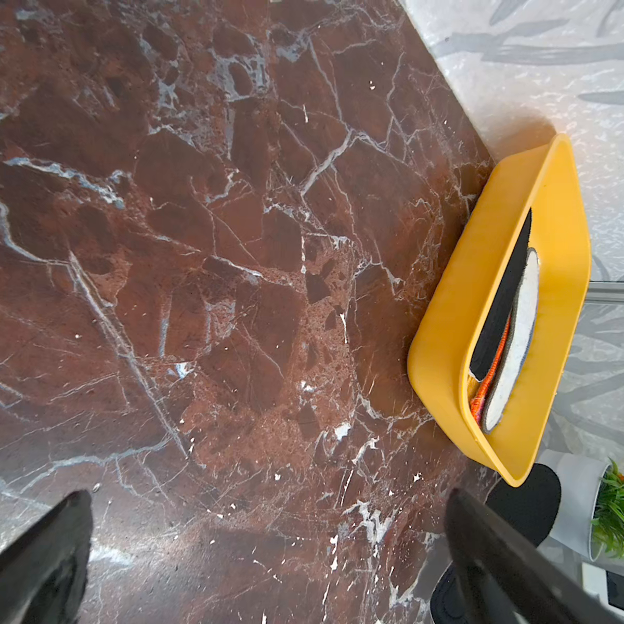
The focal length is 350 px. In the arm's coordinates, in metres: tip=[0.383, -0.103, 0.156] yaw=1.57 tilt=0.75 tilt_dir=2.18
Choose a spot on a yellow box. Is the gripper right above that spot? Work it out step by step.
Yellow box: pixel (534, 178)
Going straight down, the gripper lands at: (125, 388)
Error right in the image: about 0.397 m
Error up in the image: about 0.161 m
Image right, in the arm's axes = (cos(yaw), sin(yaw)) = (cos(1.57), sin(1.57)) = (0.001, 1.000)
Image up, in the arm's axes = (-sin(yaw), cos(yaw)) = (-1.000, 0.001)
Move = error right * image right + error up * image up = 0.397 * (0.001, 1.000) + 0.161 * (-1.000, 0.001) = (-0.161, 0.397) m
Target = tip + move = (0.383, -0.103) + (-0.161, 0.397) = (0.222, 0.294) m
Distance to move = sqrt((-0.161)^2 + 0.397^2) = 0.428 m
Lined up (within 0.02 m)? 0.428 >= 0.02, so no
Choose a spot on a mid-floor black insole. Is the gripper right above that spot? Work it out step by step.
Mid-floor black insole: pixel (489, 345)
Going straight down, the gripper lands at: (125, 388)
Error right in the image: about 0.390 m
Error up in the image: about -0.010 m (measured parallel to the ground, though from here the point appears above the landing spot)
Image right, in the arm's axes = (cos(yaw), sin(yaw)) = (cos(1.57), sin(1.57)) = (0.001, 1.000)
Image up, in the arm's axes = (-sin(yaw), cos(yaw)) = (-1.000, 0.001)
Move = error right * image right + error up * image up = 0.390 * (0.001, 1.000) + (-0.010) * (-1.000, 0.001) = (0.010, 0.390) m
Target = tip + move = (0.383, -0.103) + (0.010, 0.390) = (0.393, 0.287) m
Distance to move = sqrt(0.010^2 + 0.390^2) = 0.390 m
Lined up (within 0.02 m)? 0.390 >= 0.02, so no
